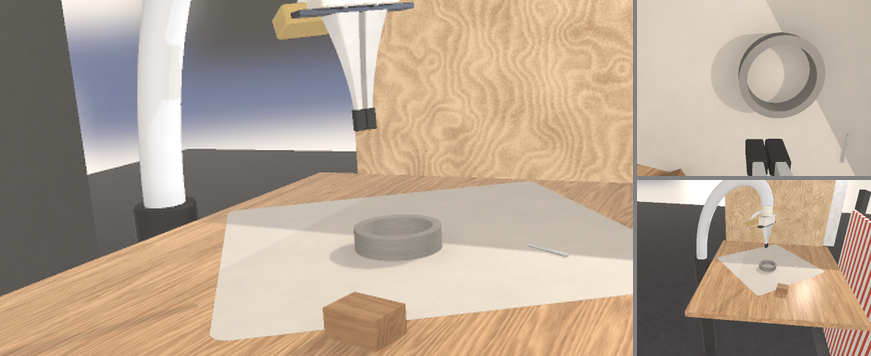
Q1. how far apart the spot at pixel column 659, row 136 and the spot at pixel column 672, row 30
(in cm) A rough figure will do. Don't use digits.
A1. Fourteen centimetres

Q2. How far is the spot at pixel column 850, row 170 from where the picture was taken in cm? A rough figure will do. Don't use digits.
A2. Thirty-one centimetres

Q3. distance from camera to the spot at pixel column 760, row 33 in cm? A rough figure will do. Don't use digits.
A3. Twenty-three centimetres

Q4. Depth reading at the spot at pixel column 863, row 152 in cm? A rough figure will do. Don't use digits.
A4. Thirty centimetres

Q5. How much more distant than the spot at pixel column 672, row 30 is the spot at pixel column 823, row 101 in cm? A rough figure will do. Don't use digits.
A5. Five centimetres

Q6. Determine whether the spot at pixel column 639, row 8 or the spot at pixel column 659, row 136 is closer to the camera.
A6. The spot at pixel column 639, row 8

